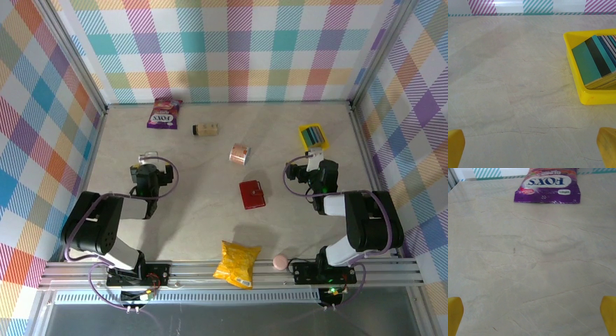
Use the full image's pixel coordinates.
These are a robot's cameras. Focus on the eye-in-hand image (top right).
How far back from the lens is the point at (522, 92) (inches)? ~8.3 in
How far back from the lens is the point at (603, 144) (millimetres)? ~89 mm
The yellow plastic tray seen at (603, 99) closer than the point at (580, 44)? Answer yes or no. Yes
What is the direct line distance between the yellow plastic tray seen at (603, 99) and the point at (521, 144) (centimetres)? ~11.6 cm
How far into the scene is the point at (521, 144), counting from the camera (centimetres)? ~16.0 cm
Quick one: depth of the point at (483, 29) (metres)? ~0.350 m
